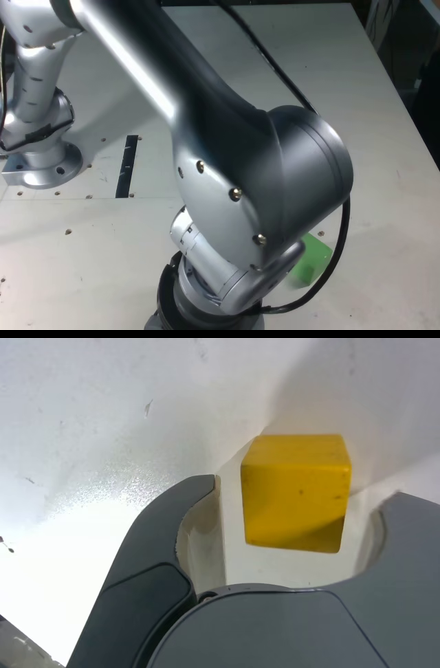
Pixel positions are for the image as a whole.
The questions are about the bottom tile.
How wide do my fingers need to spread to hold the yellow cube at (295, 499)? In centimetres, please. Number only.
4
